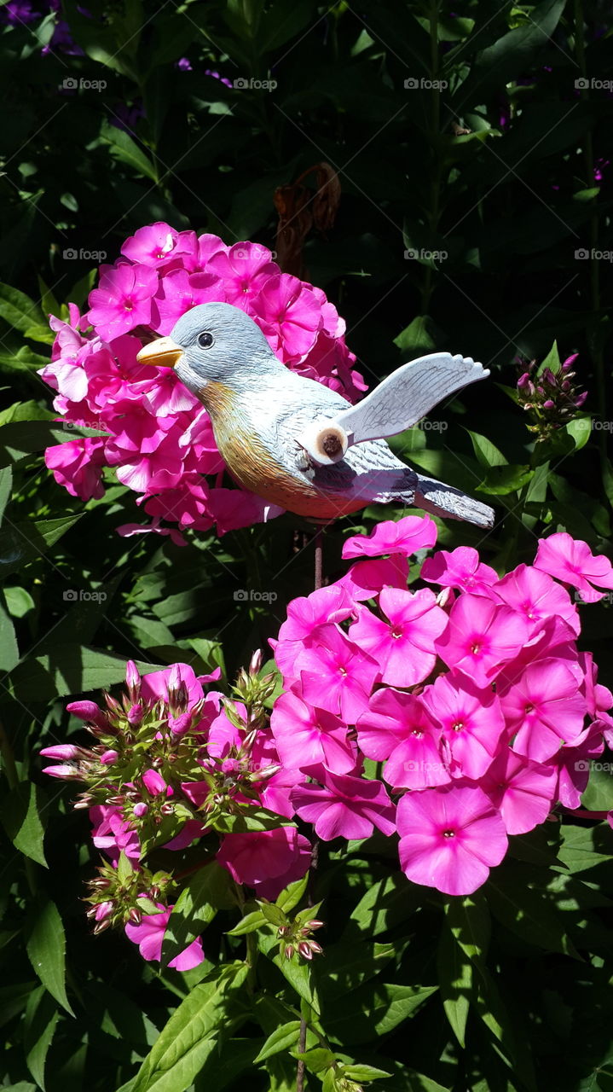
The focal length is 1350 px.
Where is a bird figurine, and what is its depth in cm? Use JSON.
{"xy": [311, 421], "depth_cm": 39.6}
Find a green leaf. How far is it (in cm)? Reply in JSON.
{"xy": [70, 673], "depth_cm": 46.1}
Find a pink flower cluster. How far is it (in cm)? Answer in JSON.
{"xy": [156, 396], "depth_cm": 44.6}
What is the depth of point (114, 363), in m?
0.461
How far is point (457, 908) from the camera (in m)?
0.445
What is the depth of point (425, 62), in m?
0.549
